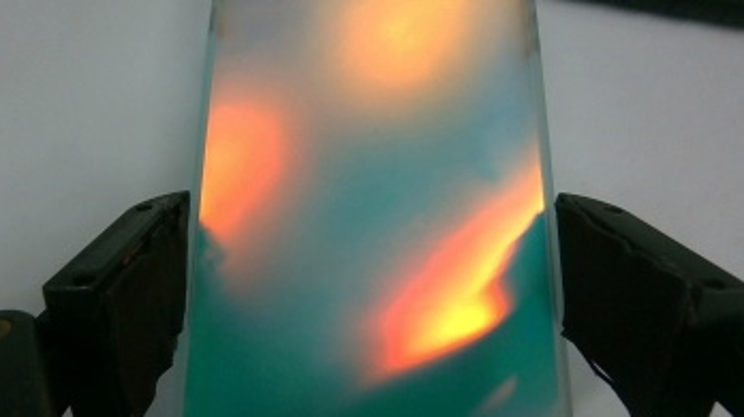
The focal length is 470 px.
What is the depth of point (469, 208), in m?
0.084
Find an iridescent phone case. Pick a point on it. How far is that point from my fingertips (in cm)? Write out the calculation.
Where the fingertips would meet: pixel (366, 236), depth ≈ 11.4 cm
Iridescent phone case: pixel (375, 341), depth ≈ 7.9 cm
Ahead = object depth − fingertip depth = 7.9 − 11.4 = -3.5 cm
Right of the fingertips ≈ -0.1 cm
Down from the fingertips ≈ 1.5 cm
Distance = √(ahead² + right² + down²) = √((-3.5)² + (-0.1)² + 1.5²) = 3.8 cm
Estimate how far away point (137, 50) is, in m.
0.128
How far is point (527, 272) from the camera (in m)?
0.082
